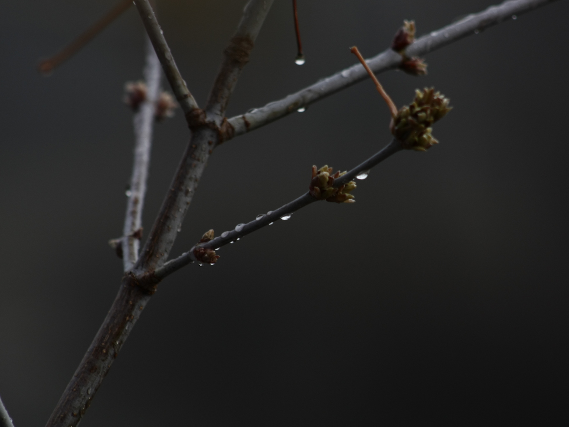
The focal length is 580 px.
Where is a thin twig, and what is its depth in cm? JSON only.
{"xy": [274, 215], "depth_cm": 12.6}
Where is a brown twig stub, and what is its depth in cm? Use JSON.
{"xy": [84, 37], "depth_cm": 17.2}
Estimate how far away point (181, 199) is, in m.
0.147
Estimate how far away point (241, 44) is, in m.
0.147
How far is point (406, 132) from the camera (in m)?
0.122
